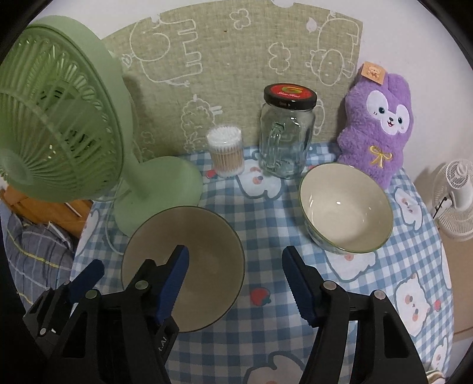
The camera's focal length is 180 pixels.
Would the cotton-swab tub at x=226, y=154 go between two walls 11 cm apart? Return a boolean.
true

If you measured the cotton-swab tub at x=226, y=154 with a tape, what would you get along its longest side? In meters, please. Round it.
About 0.09 m, I think.

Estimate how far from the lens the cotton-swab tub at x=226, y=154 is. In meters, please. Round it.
It's 0.26 m away.

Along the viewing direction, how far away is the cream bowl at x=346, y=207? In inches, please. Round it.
The depth is 9 in.

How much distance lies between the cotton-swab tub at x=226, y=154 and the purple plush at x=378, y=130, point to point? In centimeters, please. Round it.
Roughly 24 cm in a straight line.

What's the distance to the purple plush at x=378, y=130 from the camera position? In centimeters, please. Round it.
Somewhere near 20 cm.

